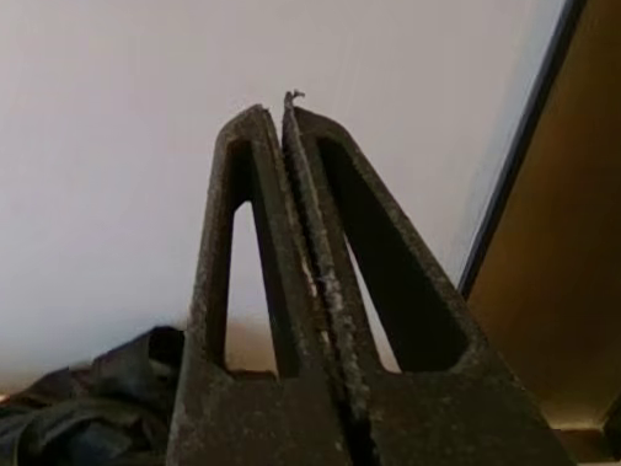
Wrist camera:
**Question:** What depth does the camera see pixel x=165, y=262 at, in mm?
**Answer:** Approximately 728 millimetres.

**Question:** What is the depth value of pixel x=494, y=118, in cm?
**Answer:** Approximately 62.7 centimetres.

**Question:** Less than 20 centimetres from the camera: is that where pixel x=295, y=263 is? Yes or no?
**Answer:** Yes.

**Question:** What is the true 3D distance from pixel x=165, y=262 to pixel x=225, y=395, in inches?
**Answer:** Approximately 25.8 inches.

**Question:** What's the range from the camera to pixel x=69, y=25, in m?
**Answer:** Approximately 0.509 metres.

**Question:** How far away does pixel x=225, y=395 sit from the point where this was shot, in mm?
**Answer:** Approximately 85 millimetres.

